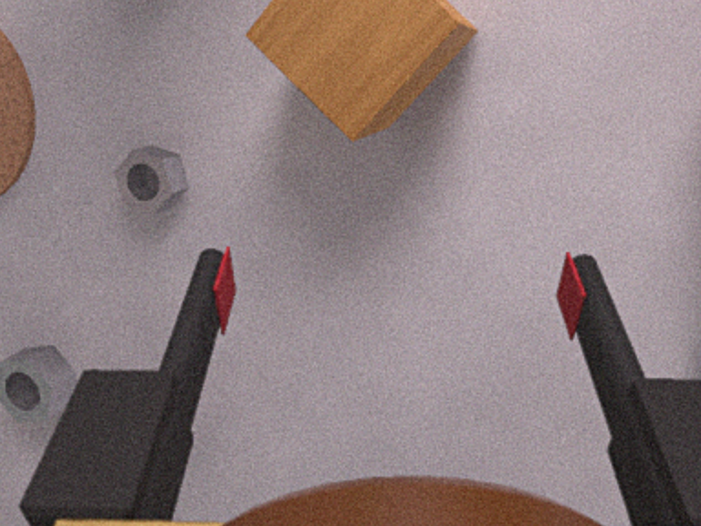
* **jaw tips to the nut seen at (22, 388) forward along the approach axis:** 8.9 centimetres
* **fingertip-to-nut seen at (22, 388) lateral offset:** Left 18.4 centimetres
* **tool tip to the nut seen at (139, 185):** 16.9 centimetres
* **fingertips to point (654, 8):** 13.9 centimetres
